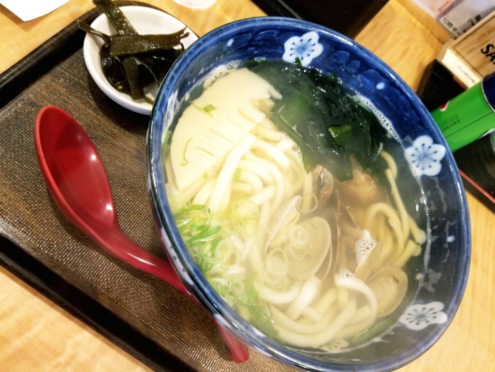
What's the 3D distance the spoon handle at column 163, row 273 to the red plastic spoon at column 96, row 199? Tell me briefly.
It comes to 0.057m.

What's the 3D distance the point at column 112, row 53 to the point at column 466, row 160? Tell me briefly.
It comes to 0.274m.

What's the 3D distance the point at column 320, row 233 to the point at column 23, row 126? Tell me briefly.
It comes to 0.185m.

distance from camera to the spoon handle at column 163, row 273? Tell me briefly.
That's 0.264m.

What's the depth to the point at column 23, row 126? Tell me briefly.
The depth is 0.279m.

depth from camera for the red plastic spoon at column 96, row 199
Tell me briefly.
0.274m from the camera.

